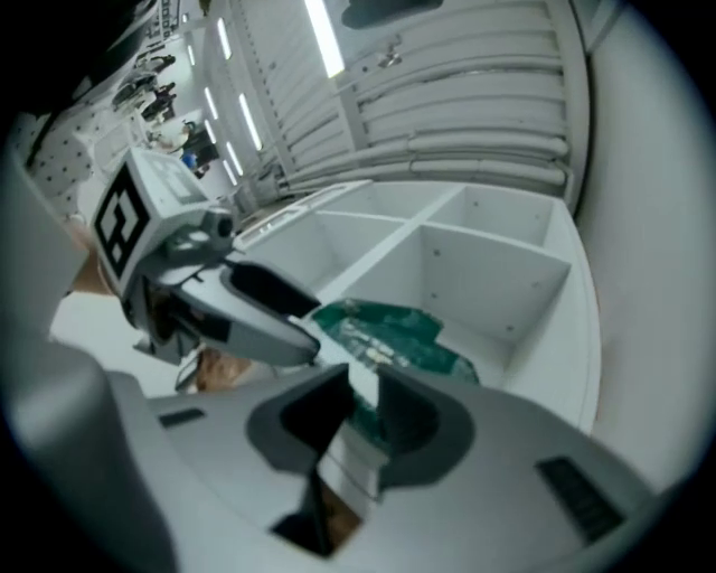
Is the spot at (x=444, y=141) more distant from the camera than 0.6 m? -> Yep
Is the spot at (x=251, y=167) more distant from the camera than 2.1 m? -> Yep
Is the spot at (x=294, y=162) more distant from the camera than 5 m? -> Nope
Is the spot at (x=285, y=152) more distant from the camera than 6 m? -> Nope
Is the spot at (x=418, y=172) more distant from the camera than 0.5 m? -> Yep
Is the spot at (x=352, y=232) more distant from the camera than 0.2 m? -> Yep
